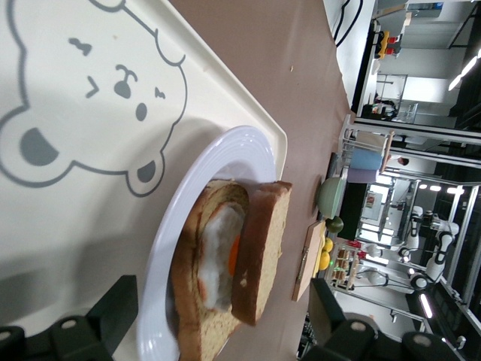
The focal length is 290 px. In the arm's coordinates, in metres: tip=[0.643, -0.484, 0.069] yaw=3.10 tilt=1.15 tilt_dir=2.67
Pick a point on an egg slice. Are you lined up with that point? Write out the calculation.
Egg slice: pixel (213, 264)
Going straight down, the gripper lands at: (164, 270)
Error right in the image ≈ 0.038 m
Error up in the image ≈ -0.021 m (measured parallel to the ground, though from here the point appears above the landing spot)
Image right, in the arm's axes = (cos(yaw), sin(yaw)) = (cos(3.10), sin(3.10)) = (-0.999, 0.042)
Image up, in the arm's axes = (-sin(yaw), cos(yaw)) = (-0.042, -0.999)
Move = error right * image right + error up * image up = 0.038 * (-0.999, 0.042) + (-0.021) * (-0.042, -0.999) = (-0.037, 0.023) m
Target = tip + move = (0.643, -0.484) + (-0.037, 0.023) = (0.606, -0.461) m
Distance to move = sqrt((-0.037)^2 + 0.023^2) = 0.044 m
Lined up (within 0.02 m)? 0.044 >= 0.02, so no
